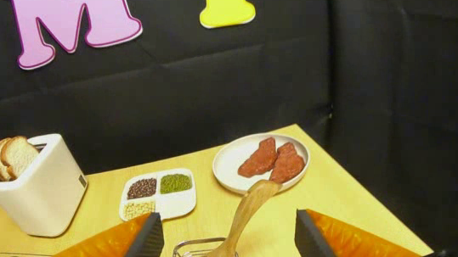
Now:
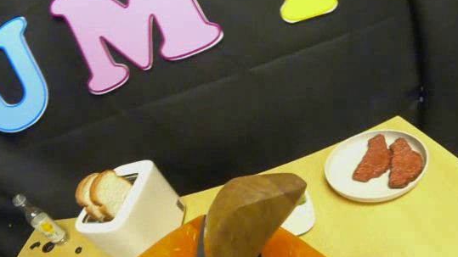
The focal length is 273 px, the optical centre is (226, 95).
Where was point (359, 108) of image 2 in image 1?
[262, 115]
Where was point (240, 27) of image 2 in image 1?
[161, 25]
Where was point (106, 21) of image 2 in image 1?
[44, 4]
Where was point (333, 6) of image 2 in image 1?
[250, 17]
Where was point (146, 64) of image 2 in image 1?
[71, 47]
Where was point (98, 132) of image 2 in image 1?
[19, 106]
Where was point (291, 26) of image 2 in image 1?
[207, 31]
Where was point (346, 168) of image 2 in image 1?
[233, 163]
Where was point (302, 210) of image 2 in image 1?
[184, 195]
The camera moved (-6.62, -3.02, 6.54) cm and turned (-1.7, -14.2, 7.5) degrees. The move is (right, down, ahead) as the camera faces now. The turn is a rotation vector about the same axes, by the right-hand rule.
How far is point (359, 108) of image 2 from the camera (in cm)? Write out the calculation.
Same point in image 1: (262, 115)
Lens distortion: too large to triangulate
Estimated depth ≈ 76.0 cm
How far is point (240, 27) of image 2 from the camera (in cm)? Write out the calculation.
Same point in image 1: (161, 25)
Lens distortion: too large to triangulate
Estimated depth ≈ 63.8 cm
